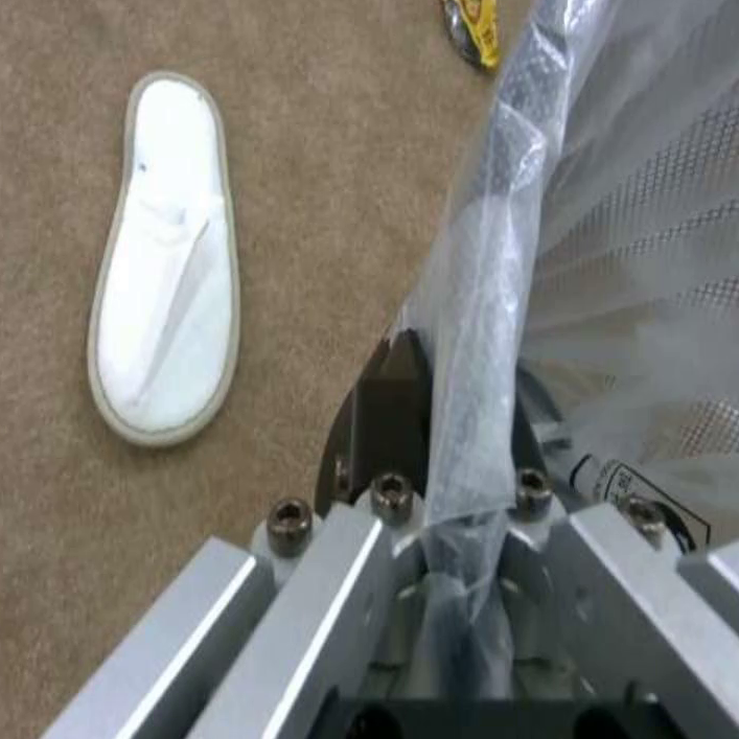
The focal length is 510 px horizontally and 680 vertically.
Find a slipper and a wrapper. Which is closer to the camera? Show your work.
Slipper: pixel (164, 264), depth ~ 40.8 cm
Wrapper: pixel (468, 30), depth ~ 61.1 cm
Compare the depths: 40.8 < 61.1
Closer to the camera: slipper
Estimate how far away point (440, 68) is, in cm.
60.5
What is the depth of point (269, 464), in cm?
40.6
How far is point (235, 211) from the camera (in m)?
0.46
